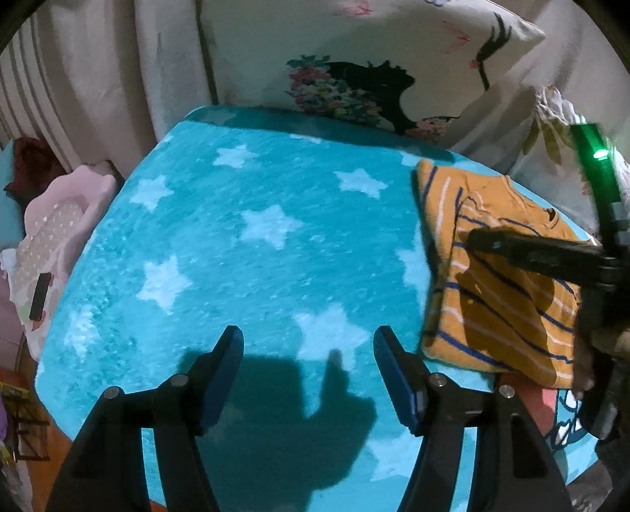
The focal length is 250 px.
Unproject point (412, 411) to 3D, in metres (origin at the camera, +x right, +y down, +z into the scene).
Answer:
(0.032, 0.050, 0.065)

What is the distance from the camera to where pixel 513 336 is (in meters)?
0.162

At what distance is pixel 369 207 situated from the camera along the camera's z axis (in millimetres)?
247

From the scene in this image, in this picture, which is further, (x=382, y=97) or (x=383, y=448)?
(x=382, y=97)

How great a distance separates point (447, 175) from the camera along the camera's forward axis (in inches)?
10.11

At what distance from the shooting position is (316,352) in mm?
172

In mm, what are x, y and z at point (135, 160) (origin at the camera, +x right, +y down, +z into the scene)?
(-396, -216, 420)

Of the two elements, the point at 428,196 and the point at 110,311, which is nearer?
the point at 110,311

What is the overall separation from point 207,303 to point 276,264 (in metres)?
0.065

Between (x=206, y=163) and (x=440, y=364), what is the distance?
31.6 centimetres

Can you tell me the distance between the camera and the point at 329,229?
22.8 cm

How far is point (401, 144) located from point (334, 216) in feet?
0.558

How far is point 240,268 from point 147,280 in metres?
0.087

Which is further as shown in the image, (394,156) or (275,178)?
(394,156)

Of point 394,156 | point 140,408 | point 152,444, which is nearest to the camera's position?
point 140,408

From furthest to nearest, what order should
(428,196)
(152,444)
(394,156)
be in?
(394,156) > (428,196) > (152,444)

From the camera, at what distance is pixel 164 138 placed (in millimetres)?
279

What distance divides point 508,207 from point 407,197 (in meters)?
0.160

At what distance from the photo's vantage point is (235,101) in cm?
32.4

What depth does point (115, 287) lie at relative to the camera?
0.571 feet

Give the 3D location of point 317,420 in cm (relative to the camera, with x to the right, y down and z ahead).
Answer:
(0.3, 11.4, 14.8)

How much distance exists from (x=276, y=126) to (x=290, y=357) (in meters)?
0.284

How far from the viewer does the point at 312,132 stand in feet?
0.993
